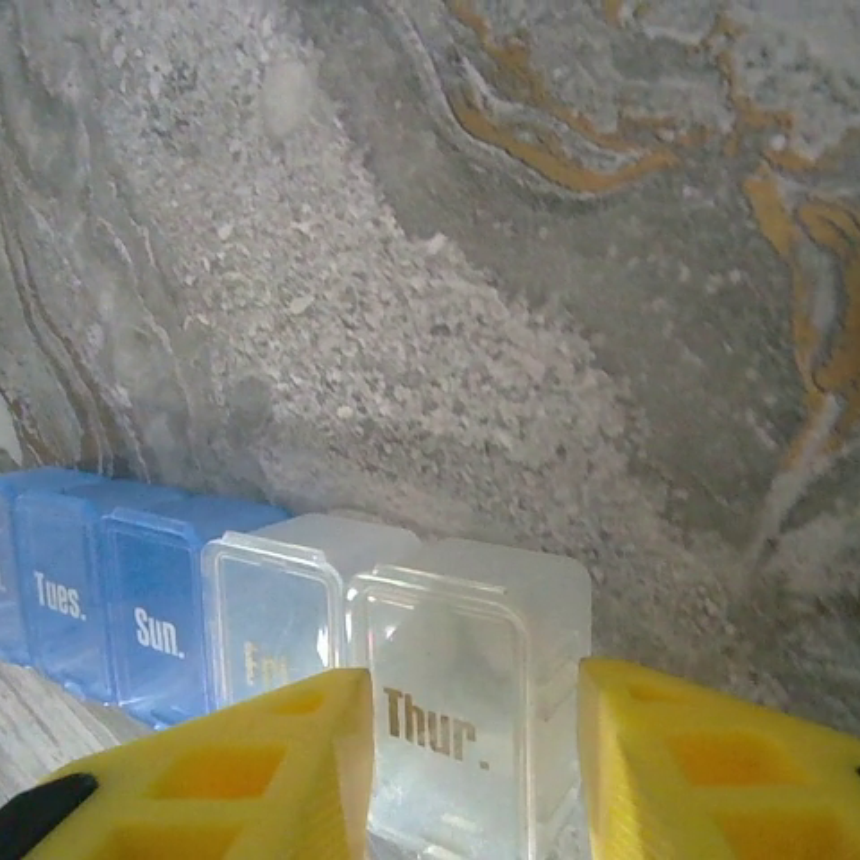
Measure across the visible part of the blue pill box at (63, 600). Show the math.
Real size ≈ 3.9 cm
Edges: (39, 670), (107, 482)
Apparent size = √((107 - 39)² + (670 - 482)²) = 200 px
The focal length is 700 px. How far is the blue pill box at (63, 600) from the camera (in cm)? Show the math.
Distance = focal length × real size / apparent size = 700 × 3.9 / 200 = 13.7 cm
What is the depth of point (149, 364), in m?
0.146
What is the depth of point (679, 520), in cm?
9.2
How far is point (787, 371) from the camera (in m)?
0.083
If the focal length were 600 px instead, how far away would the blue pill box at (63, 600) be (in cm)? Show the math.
Distance = focal length × real size / apparent size = 600 × 3.9 / 200 = 11.7 cm
